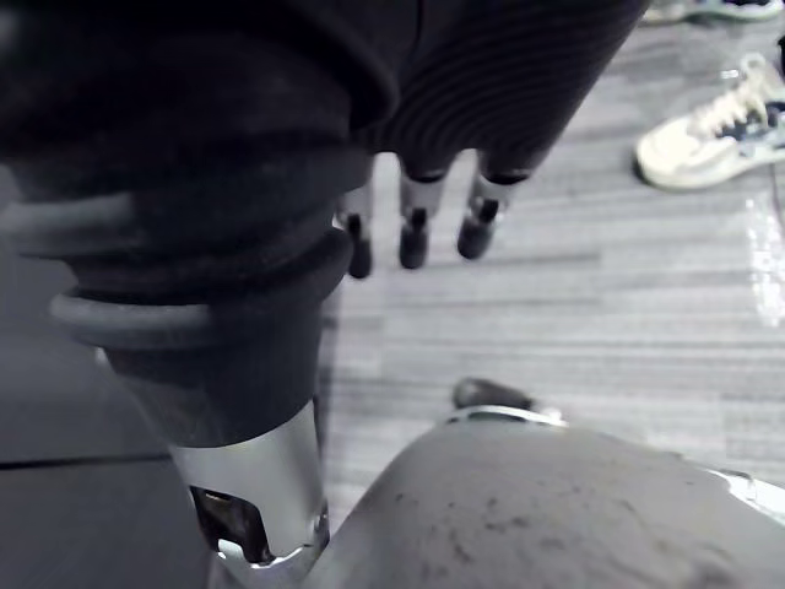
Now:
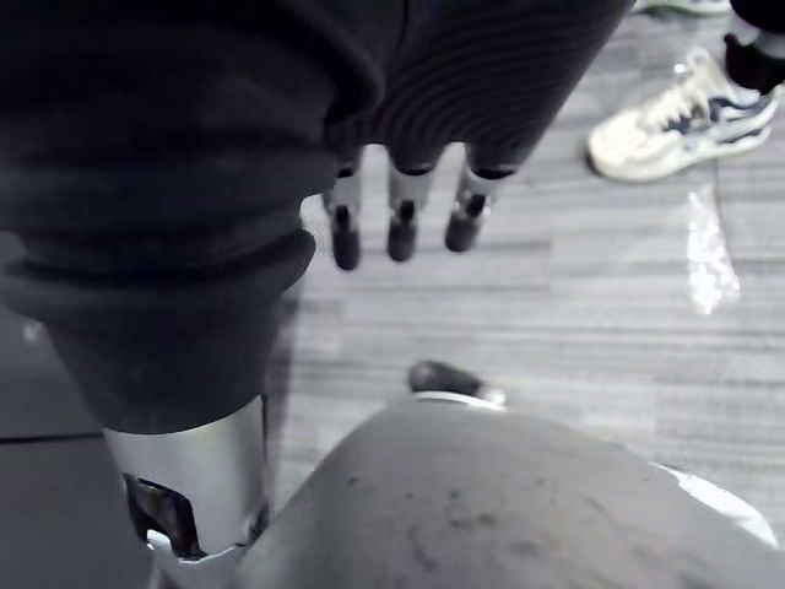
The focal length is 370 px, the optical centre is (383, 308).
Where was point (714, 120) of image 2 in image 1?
[772, 125]
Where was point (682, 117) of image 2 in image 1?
[737, 122]
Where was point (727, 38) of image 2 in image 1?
[781, 41]
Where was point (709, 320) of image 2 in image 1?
[777, 333]
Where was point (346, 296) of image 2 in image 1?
[384, 313]
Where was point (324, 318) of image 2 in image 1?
[363, 335]
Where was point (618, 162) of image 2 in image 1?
[669, 170]
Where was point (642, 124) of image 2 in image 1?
[694, 131]
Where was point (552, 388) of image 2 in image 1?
[609, 406]
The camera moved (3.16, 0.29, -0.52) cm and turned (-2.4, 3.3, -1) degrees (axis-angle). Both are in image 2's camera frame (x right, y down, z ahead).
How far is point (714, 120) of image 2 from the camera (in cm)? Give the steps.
In image 1: (772, 125)
Lens distortion: too large to triangulate
Depth: about 44.4 cm
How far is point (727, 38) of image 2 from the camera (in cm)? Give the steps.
In image 1: (781, 41)
Lens distortion: too large to triangulate
Depth: about 38.3 cm
